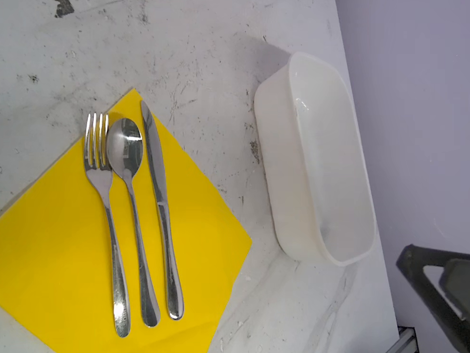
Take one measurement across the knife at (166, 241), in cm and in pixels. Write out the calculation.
True size: about 18.3 cm
Edge pixels: (149, 110), (177, 319)
Apparent size = sqrt((177 - 149)^2 + (319 - 110)^2) = 211 px
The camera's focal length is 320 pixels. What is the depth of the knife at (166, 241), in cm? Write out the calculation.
Depth = focal length * true size / apparent size = 320 * 18.3 / 211 = 27.8 cm
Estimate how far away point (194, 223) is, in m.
0.320
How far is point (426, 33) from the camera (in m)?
0.594
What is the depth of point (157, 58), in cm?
32.5
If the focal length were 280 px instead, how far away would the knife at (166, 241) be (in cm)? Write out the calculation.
Depth = focal length * true size / apparent size = 280 * 18.3 / 211 = 24.3 cm
